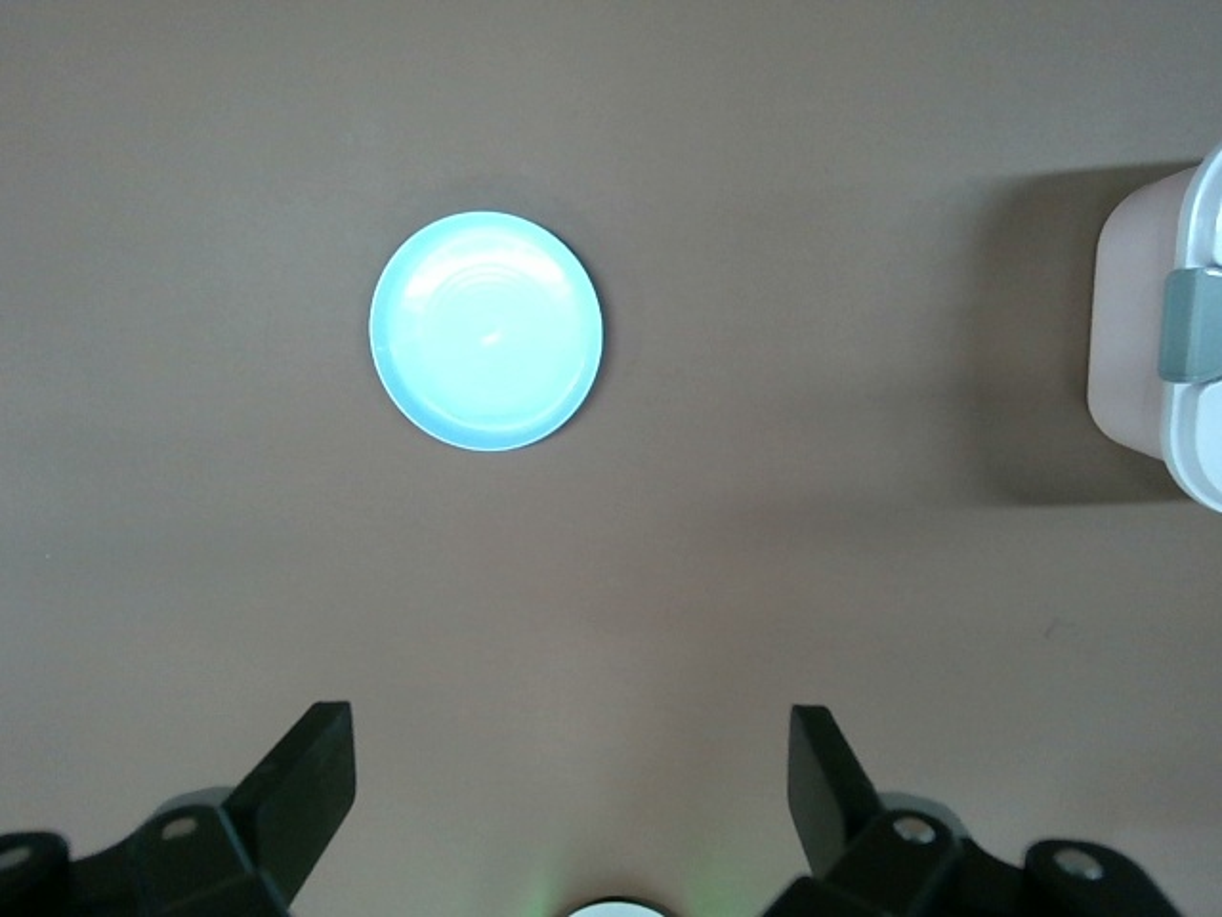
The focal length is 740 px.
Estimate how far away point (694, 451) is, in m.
0.605
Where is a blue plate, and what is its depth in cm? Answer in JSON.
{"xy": [485, 319], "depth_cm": 58.5}
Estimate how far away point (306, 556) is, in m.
0.643
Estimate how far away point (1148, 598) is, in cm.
60.9
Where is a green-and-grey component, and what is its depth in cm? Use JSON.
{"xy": [1190, 354], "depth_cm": 42.0}
